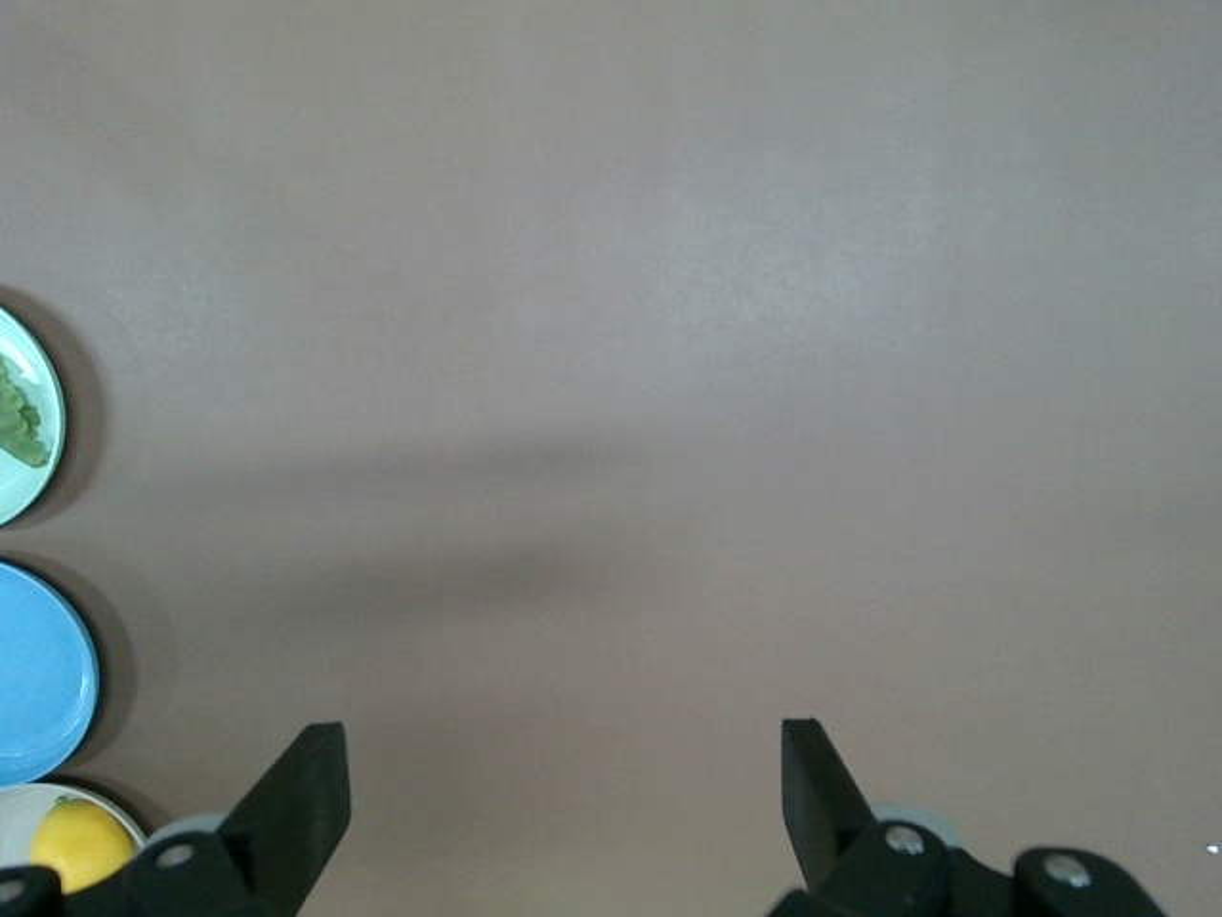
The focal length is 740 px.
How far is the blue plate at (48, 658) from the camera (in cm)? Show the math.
True size ≈ 15.6 cm
Edges: (49, 587), (49, 772)
Apparent size = 772 - 587 = 185 px
Distance from the camera = focal length × true size / apparent size = 740 × 15.6 / 185 = 62.4 cm
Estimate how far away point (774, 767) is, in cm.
60.1
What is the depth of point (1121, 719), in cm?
58.6
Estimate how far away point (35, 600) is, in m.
0.594
